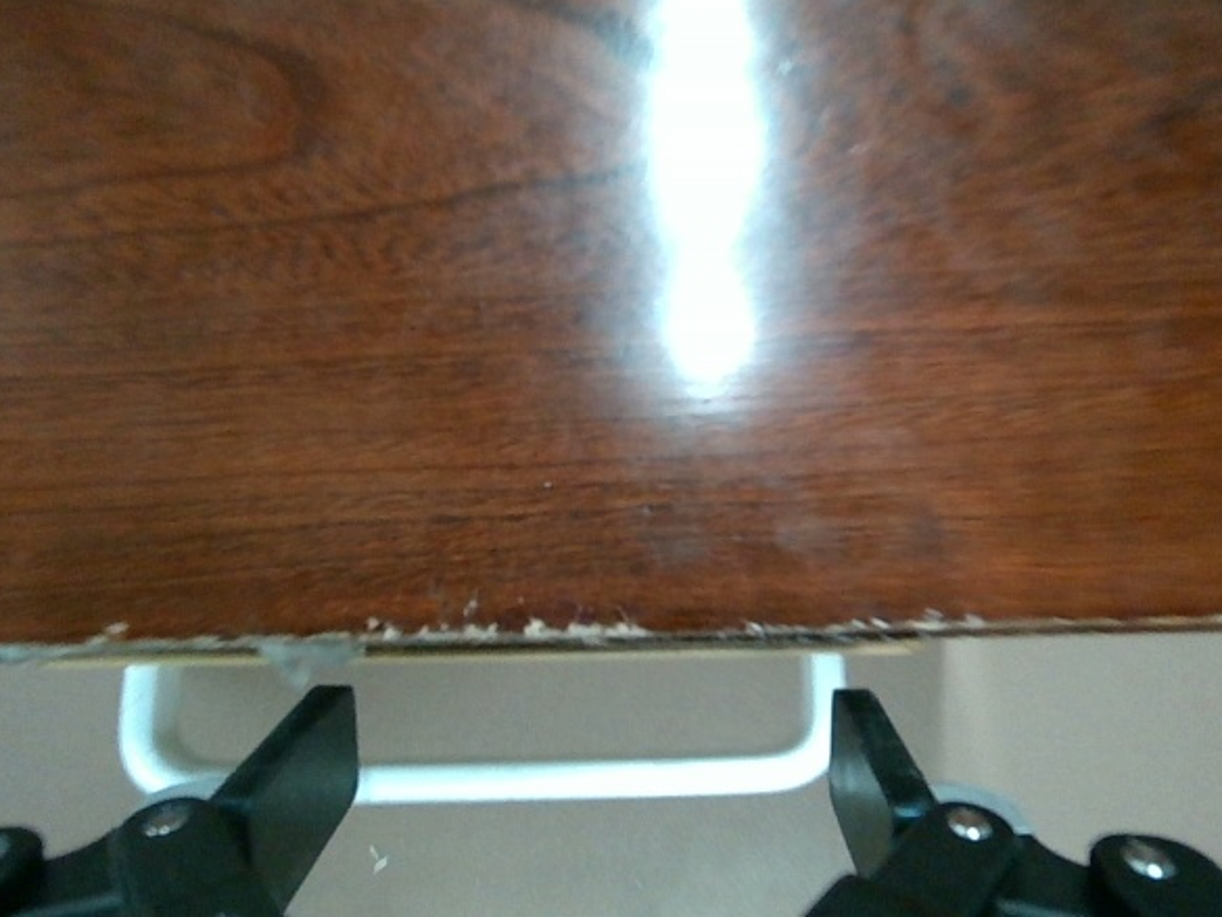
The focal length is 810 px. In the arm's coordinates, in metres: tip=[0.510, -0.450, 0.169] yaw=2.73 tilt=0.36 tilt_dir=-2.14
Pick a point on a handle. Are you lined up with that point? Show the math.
Handle: at (157, 761)
Going straight down, the gripper lands at: (596, 690)
Offset right in the picture ≈ -0.104 m
Offset up in the picture ≈ -0.008 m
Picture right, in the arm's axes = (cos(yaw), sin(yaw)) = (cos(2.73), sin(2.73)) = (-0.916, 0.400)
Picture up, in the arm's axes = (-sin(yaw), cos(yaw)) = (-0.400, -0.916)
Move = offset right × picture right + offset up × picture up = -0.104 × (-0.916, 0.400) + (-0.008) × (-0.400, -0.916) = (0.098, -0.034) m
Goal = tip + move = (0.510, -0.450) + (0.098, -0.034) = (0.608, -0.484) m
Length of the move = √(0.098² + (-0.034)²) = 0.104 m
Lined up (within 0.02 m)? 0.104 ≥ 0.02, so no
